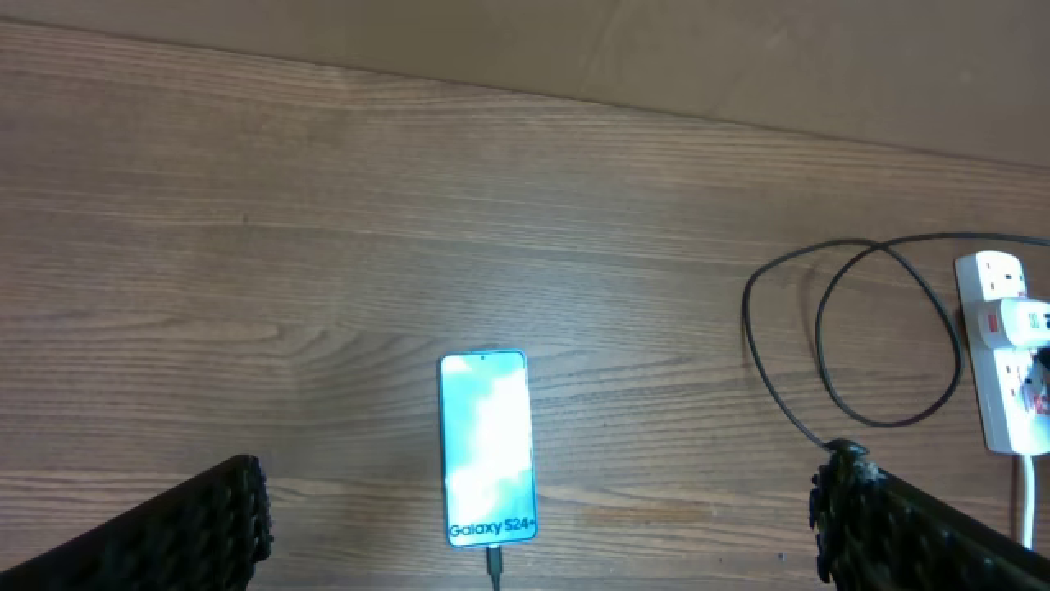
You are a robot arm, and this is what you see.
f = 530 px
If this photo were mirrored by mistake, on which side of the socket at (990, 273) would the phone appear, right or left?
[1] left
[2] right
[2] right
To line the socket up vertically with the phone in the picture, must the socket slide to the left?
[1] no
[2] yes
[2] yes
